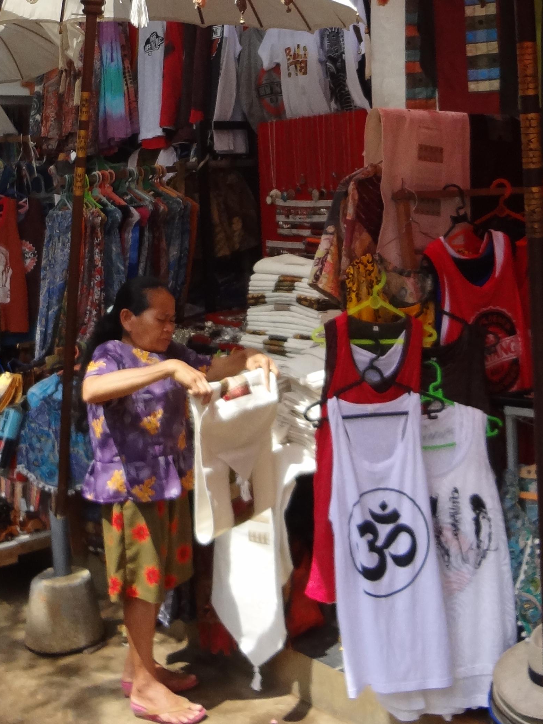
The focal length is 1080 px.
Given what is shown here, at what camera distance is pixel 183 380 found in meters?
4.36

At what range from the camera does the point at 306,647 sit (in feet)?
15.6

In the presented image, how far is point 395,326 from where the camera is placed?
3.90 metres

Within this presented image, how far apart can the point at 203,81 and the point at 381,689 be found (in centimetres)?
392

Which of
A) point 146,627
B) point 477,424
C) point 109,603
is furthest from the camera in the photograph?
point 109,603

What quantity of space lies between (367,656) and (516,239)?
176 centimetres

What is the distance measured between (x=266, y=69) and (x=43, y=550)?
3.12 metres

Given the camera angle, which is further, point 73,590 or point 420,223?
point 73,590

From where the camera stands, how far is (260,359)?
456 cm

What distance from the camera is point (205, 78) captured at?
649 cm

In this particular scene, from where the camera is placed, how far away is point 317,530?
13.7 feet

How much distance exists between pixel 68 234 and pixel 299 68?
5.33 feet

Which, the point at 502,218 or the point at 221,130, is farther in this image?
the point at 221,130

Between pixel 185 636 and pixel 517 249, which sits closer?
pixel 517 249

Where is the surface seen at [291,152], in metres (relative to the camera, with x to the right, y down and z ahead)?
(0.11, -1.16, 5.88)

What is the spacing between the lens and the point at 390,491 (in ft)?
12.8

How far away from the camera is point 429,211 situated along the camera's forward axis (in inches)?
175

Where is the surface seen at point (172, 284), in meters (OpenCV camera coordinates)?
(-0.58, -0.46, 6.38)

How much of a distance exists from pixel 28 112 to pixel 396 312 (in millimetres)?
5906

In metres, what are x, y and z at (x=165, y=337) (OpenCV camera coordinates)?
(-0.44, -0.11, 4.51)

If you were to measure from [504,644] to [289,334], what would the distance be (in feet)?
5.80

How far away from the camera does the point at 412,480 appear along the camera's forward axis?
3.86 metres

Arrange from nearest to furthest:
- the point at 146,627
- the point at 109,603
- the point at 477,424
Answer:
the point at 477,424
the point at 146,627
the point at 109,603
